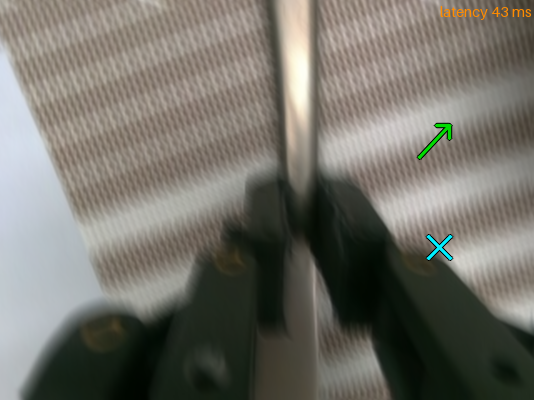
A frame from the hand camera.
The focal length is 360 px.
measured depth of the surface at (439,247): 11.4 centimetres
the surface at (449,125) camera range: 10.8 centimetres
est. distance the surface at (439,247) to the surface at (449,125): 3.7 centimetres
